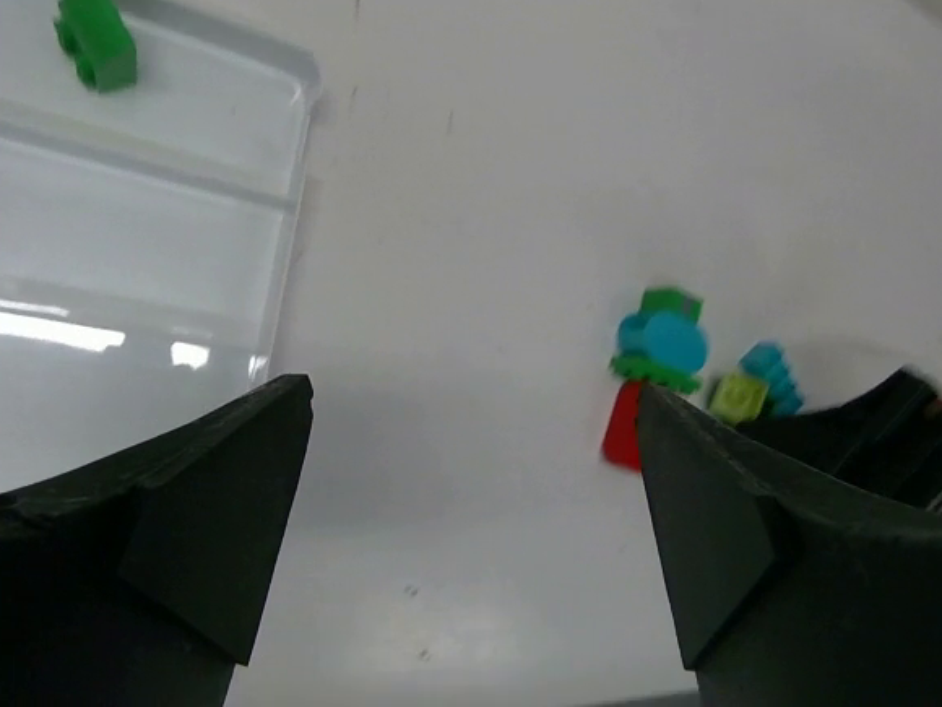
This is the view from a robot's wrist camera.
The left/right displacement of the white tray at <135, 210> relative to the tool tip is 18 centimeters left.
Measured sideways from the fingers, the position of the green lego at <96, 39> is 17 centimeters left.
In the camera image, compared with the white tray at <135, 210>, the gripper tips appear lower.
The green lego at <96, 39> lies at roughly 28 centimeters from the camera.
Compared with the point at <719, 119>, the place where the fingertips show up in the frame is lower.
